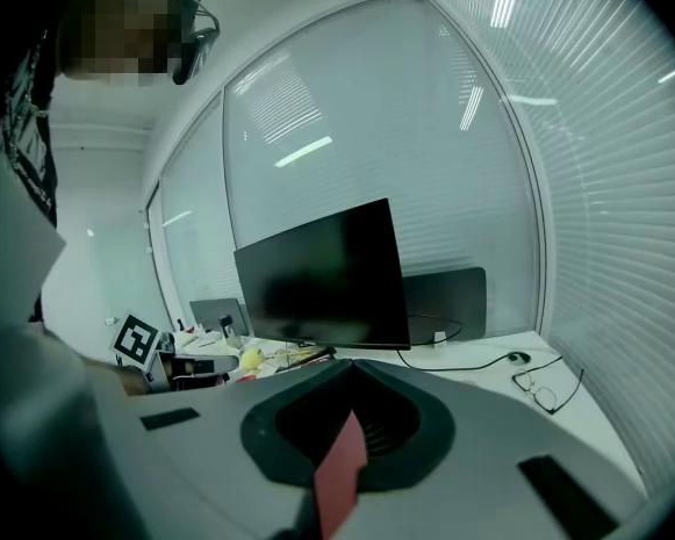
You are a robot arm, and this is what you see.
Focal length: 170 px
Query: Compare the depth of the spot at pixel 438,253 and the spot at pixel 274,220. Which is farther?
Result: the spot at pixel 274,220
Query: i need the depth for the spot at pixel 373,115
Result: 0.485 m
Query: Can you tell how far the spot at pixel 445,358 is from the camera?
Result: 0.433 m
Query: How far back from the lens is the spot at pixel 216,309?
Result: 1.035 m
Query: the spot at pixel 461,314 further than 0.2 m from cam
True or false?
Result: true
